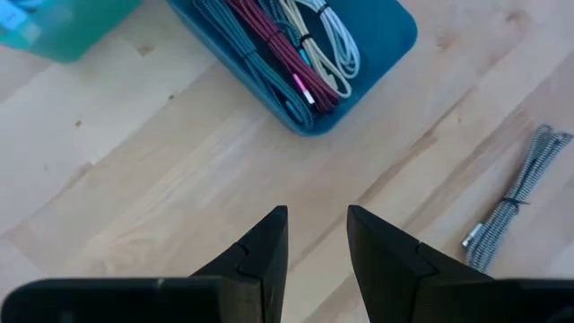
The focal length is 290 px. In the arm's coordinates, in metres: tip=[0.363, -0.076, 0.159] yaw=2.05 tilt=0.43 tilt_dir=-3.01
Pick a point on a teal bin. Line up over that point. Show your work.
Teal bin: at (52, 28)
Going straight down, the gripper lands at: (274, 193)
Offset right in the image ≈ -0.172 m
Offset up in the image ≈ 0.129 m
Image right, in the arm's axes = (cos(yaw), sin(yaw)) = (cos(2.05), sin(2.05)) = (-0.461, 0.887)
Image up, in the arm's axes = (-sin(yaw), cos(yaw)) = (-0.887, -0.461)
Move = offset right × image right + offset up × image up = -0.172 × (-0.461, 0.887) + 0.129 × (-0.887, -0.461) = (-0.035, -0.212) m
Goal = tip + move = (0.363, -0.076) + (-0.035, -0.212) = (0.328, -0.288) m
Distance to move = √((-0.035)² + (-0.212)²) = 0.215 m
Lined up before the move (within 0.02 m)? 0.215 ≥ 0.02, so no
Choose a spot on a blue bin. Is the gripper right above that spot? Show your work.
Blue bin: at (378, 21)
Going straight down, the gripper lands at: (274, 193)
Offset right in the image ≈ 0.083 m
Offset up in the image ≈ 0.146 m
Image right, in the arm's axes = (cos(yaw), sin(yaw)) = (cos(2.05), sin(2.05)) = (-0.461, 0.887)
Image up, in the arm's axes = (-sin(yaw), cos(yaw)) = (-0.887, -0.461)
Move = offset right × image right + offset up × image up = 0.083 × (-0.461, 0.887) + 0.146 × (-0.887, -0.461) = (-0.168, 0.006) m
Goal = tip + move = (0.363, -0.076) + (-0.168, 0.006) = (0.195, -0.070) m
Distance to move = √((-0.168)² + 0.006²) = 0.168 m
Lined up (within 0.02 m)? 0.168 ≥ 0.02, so no
